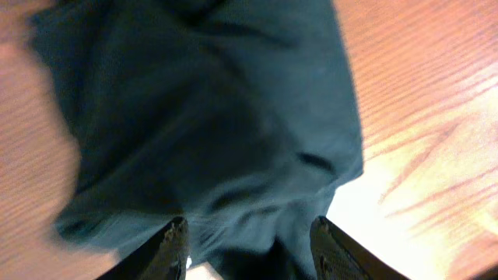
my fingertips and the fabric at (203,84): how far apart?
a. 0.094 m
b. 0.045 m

a. 0.094 m

